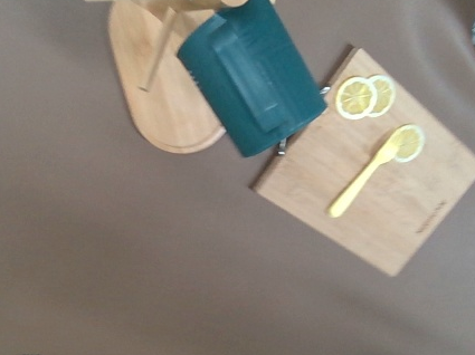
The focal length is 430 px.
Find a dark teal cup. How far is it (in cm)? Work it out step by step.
Position in the image: (245, 64)
Endpoints: (215, 13), (285, 137)
Apparent size = √((285 − 215)² + (137 − 13)²) = 142 px
Real size ≈ 9.2 cm
Distance from the camera = focal length × real size ÷ apparent size = 430 × 9.2 ÷ 142 = 27.9 cm
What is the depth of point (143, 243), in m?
0.632
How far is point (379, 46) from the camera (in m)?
0.593
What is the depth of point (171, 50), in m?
0.524
